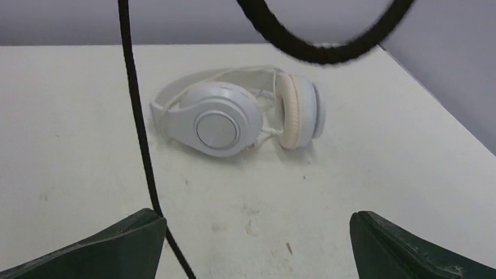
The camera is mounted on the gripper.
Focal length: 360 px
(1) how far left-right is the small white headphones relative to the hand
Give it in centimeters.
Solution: 4.7 left
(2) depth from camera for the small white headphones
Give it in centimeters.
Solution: 36.1
